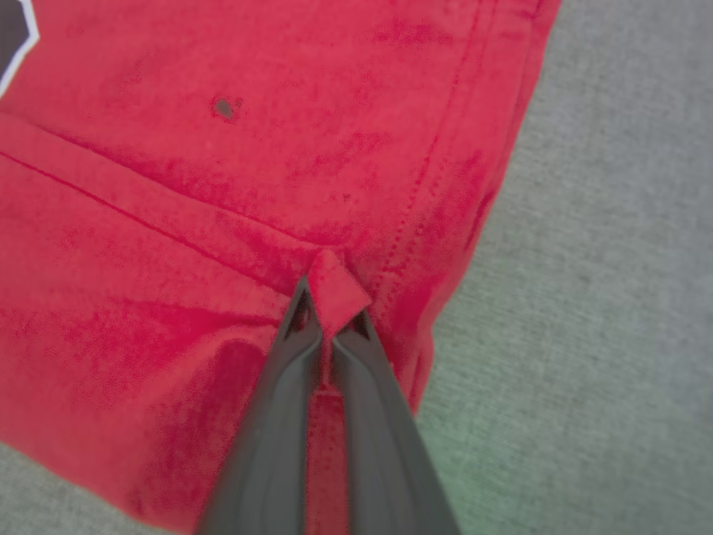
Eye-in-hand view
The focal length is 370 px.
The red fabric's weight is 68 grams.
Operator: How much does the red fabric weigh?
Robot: The red fabric weighs 68 grams.
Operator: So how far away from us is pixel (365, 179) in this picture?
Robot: 0.102 metres
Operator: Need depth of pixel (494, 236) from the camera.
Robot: 0.105 metres
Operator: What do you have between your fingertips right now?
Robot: a pinched fold of red fabric
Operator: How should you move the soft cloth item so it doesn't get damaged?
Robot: lift slowly, without tugging
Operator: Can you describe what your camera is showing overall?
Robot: A red piece of fabric with stitched seams lies on a grey, textured surface. Two dark gripper fingers reach in from the bottom and pinch a small fold of it. There is a small dark spot on the fabric, and part of a dark shape with a white border shows at the top left.
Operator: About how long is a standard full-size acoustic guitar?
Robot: A standard full-size acoustic guitar is about one metre long.
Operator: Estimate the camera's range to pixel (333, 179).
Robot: 0.102 metres
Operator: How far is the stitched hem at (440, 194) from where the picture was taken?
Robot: 0.102 metres
